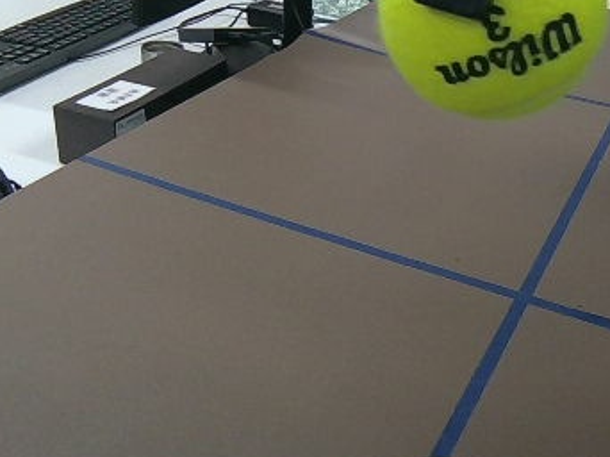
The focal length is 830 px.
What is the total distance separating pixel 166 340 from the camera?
1.738ft

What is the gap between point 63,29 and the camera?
49.88 inches

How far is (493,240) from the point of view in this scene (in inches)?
25.04

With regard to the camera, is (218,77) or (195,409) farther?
(218,77)

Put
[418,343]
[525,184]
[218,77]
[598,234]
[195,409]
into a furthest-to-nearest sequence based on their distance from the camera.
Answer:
1. [218,77]
2. [525,184]
3. [598,234]
4. [418,343]
5. [195,409]

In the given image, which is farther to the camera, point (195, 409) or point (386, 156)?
point (386, 156)

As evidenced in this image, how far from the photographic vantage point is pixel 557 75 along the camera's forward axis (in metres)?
0.24

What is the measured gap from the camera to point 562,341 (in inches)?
20.94

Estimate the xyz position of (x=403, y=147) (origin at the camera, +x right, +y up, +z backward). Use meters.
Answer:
(0.093, 0.076, -0.769)

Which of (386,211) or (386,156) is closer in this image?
(386,211)

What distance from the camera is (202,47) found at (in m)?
1.19

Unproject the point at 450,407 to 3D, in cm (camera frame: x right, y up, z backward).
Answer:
(8.4, -10.4, -48.1)

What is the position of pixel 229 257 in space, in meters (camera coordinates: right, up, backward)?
(-0.054, -0.021, -0.608)

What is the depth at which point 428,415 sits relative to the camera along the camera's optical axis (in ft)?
1.56

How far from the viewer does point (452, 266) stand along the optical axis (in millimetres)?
604

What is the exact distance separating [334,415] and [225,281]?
14.7 cm

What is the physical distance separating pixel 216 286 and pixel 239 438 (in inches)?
5.53

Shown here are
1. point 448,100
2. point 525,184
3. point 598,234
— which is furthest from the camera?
point 525,184

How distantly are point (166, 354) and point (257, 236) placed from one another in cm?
14.1

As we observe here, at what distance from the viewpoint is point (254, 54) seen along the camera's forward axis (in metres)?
1.13

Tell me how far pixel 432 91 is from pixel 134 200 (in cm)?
45.6

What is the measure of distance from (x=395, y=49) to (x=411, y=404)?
28.1 centimetres

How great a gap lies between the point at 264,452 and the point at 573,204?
36.8 centimetres
